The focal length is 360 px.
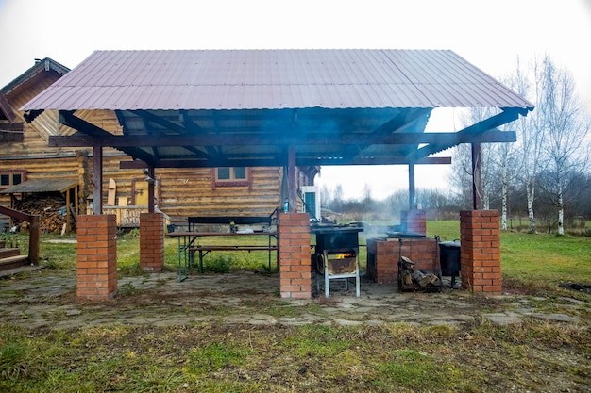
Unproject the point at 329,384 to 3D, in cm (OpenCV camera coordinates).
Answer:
(27, 149, 289)

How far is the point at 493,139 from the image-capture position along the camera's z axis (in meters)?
5.80

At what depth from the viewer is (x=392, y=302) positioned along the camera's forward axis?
17.5 ft

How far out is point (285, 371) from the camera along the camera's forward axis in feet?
10.2

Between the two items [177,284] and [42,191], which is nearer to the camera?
[177,284]

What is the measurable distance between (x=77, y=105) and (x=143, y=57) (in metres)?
2.78

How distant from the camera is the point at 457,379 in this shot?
2.95 meters

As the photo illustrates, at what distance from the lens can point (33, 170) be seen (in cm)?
1864

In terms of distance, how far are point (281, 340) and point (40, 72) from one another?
20.9 meters

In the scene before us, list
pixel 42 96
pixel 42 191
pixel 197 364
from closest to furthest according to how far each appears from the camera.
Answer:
pixel 197 364 → pixel 42 96 → pixel 42 191

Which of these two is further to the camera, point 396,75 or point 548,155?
point 548,155

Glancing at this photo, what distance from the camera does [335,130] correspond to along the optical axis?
750 centimetres

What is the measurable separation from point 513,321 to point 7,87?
22.4 meters

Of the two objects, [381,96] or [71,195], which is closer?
[381,96]

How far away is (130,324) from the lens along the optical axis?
170 inches

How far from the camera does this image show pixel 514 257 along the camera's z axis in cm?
1080

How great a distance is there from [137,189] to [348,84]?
14.3 meters

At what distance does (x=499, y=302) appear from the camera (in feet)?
17.2

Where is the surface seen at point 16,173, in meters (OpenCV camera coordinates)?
(-14.21, -1.15, 18.50)

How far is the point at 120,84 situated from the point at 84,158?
14.5 meters

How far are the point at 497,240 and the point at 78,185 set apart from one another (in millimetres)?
18423

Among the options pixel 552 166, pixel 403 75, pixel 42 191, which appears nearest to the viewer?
pixel 403 75

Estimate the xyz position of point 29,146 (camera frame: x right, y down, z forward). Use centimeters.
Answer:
(-1367, -257, 1867)
